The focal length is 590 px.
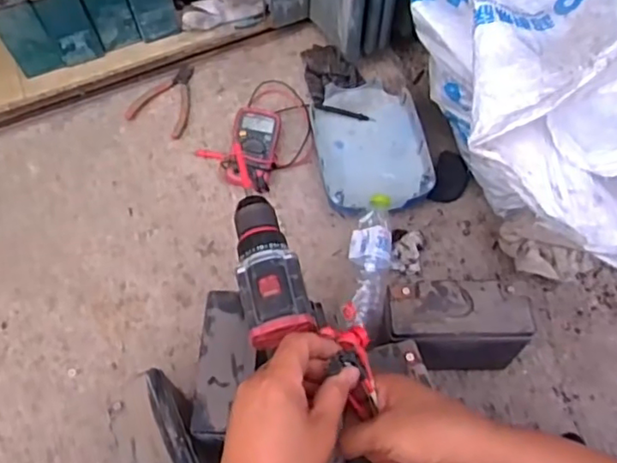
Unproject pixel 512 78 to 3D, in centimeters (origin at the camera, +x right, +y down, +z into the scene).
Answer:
(21.7, -16.2, 62.9)

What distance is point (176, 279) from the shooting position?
959 mm

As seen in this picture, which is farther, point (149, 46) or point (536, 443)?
point (149, 46)

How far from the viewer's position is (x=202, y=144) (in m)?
1.049

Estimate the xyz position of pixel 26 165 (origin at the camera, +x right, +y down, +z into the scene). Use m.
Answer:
(-0.494, -0.116, 1.038)

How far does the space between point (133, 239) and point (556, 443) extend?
0.761m

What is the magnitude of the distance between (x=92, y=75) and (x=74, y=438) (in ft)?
2.164

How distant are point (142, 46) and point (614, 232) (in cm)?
89.9

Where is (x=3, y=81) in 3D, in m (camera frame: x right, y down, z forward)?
(-0.579, -0.284, 1.128)

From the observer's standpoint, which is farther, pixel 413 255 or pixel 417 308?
pixel 413 255

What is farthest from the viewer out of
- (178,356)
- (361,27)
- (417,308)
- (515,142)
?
(361,27)

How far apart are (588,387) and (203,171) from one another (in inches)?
27.45

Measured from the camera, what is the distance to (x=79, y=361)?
2.970 feet

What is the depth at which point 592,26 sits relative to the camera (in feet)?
2.073

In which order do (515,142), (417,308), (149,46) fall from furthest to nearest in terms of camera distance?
1. (149,46)
2. (417,308)
3. (515,142)

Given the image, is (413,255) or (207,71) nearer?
(413,255)

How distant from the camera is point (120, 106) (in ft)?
3.543

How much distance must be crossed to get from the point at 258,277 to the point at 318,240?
0.489 meters

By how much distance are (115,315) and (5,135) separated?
40.8 centimetres

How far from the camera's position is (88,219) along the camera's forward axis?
99.6cm

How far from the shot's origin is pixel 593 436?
83.4 cm

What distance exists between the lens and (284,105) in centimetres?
106.5

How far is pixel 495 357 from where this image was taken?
2.834 feet
